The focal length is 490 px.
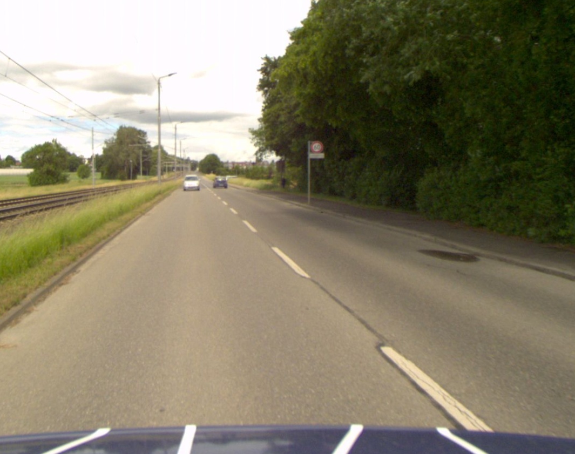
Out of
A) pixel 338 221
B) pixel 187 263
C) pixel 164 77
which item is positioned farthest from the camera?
pixel 164 77

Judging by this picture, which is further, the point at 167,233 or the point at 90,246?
the point at 167,233

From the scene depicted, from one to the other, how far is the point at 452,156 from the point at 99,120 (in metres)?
25.8

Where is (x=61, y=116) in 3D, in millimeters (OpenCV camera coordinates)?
(-17029, -8113, 33662)

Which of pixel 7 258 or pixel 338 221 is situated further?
pixel 338 221

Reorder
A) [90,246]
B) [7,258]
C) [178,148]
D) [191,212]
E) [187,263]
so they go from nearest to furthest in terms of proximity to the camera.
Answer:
1. [7,258]
2. [187,263]
3. [90,246]
4. [191,212]
5. [178,148]

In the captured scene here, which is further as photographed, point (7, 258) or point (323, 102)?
point (323, 102)

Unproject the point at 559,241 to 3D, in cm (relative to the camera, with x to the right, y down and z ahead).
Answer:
(547, 23, 1176)

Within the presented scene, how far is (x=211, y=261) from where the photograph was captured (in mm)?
9505

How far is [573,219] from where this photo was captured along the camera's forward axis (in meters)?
11.0

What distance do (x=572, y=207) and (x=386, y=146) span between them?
14972mm

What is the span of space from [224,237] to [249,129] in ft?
128

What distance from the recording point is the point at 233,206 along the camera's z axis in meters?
24.1

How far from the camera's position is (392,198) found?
76.5 feet

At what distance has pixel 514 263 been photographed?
32.2 ft

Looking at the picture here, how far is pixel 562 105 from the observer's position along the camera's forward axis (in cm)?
1161

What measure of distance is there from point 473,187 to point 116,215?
1066cm

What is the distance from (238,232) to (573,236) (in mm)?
7482

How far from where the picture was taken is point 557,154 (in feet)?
41.0

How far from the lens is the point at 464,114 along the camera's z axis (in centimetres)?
1458

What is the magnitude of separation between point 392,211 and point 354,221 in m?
5.72

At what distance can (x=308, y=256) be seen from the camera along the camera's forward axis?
33.6 feet

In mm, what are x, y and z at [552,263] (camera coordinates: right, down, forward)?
(4616, 596, 10213)
